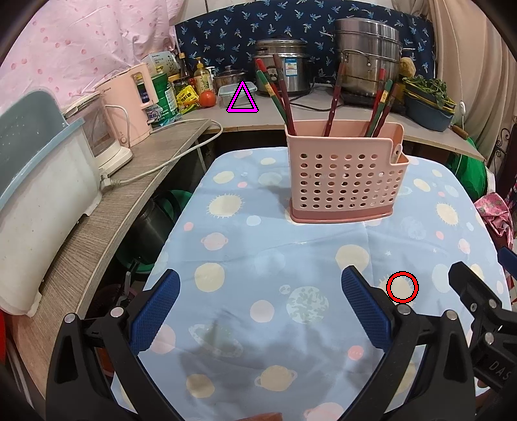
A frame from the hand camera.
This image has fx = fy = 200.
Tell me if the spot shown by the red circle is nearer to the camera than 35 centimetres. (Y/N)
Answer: Y
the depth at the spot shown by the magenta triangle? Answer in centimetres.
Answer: approx. 66.2 centimetres
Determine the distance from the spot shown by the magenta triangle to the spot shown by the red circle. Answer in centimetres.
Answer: approx. 74.7 centimetres
